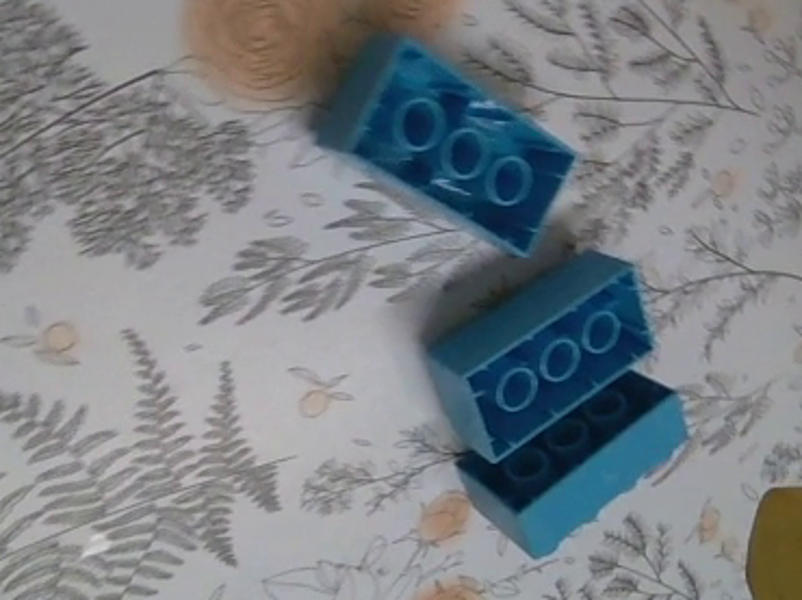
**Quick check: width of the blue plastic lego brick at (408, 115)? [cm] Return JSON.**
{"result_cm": 3.0}

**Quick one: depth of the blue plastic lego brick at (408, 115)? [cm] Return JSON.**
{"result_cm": 20.9}

